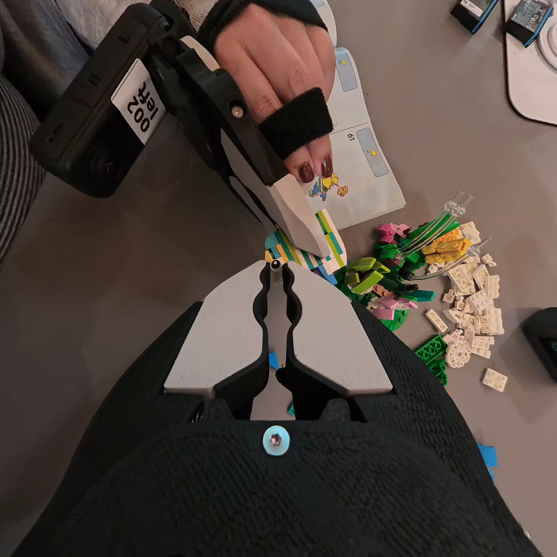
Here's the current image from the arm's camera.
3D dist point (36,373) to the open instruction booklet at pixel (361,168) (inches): 13.4
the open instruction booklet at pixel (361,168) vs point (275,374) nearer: point (275,374)
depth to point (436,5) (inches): 11.4
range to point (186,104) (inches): 5.1
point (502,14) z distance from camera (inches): 11.9
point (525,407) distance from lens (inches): 9.3
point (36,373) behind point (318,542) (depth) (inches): 5.7
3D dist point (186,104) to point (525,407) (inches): 15.4
